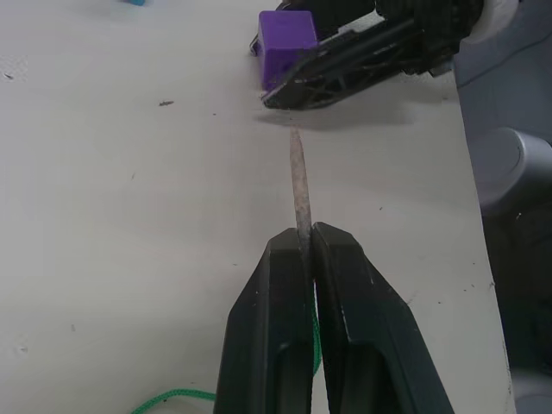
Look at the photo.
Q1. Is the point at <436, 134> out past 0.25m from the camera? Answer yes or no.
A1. no

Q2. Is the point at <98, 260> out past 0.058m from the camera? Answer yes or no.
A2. yes

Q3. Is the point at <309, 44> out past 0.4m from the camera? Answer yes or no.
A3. no

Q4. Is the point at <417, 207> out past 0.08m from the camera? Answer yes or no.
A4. yes

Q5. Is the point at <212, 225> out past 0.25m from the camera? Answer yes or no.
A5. no

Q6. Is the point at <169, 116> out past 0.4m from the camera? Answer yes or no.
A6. no

